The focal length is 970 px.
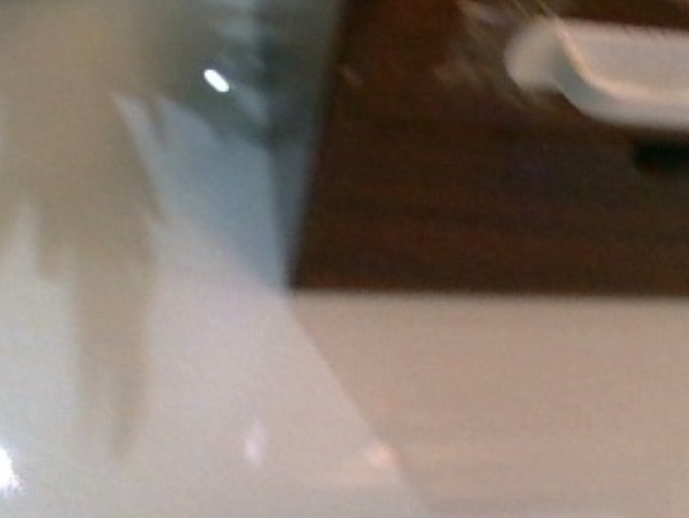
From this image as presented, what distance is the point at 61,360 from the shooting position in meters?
0.457

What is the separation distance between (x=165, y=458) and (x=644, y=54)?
26.9cm

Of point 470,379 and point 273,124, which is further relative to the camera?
point 273,124

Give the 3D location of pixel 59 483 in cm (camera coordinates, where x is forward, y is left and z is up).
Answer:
(41.1, 12.4, -9.7)

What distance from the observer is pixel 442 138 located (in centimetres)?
43.1

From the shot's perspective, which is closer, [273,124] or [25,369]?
[25,369]

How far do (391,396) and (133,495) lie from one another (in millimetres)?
135

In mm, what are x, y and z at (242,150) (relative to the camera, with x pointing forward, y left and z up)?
(587, 61, 63)

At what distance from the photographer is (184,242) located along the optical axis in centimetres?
52.6

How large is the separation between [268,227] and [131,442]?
160 millimetres

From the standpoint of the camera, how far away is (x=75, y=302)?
1.588ft

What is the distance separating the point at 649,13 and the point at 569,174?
86 mm

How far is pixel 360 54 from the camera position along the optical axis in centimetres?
39.5

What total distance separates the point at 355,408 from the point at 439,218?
101 mm

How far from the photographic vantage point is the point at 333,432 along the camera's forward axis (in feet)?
1.490

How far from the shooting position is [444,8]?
385 millimetres

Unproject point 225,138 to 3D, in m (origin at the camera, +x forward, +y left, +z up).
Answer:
(0.591, 0.071, 0.071)

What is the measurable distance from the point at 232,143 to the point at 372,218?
0.509 ft

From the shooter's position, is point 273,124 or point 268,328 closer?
point 268,328

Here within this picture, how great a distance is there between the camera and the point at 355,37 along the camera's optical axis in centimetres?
39.0

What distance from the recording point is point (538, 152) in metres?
0.445
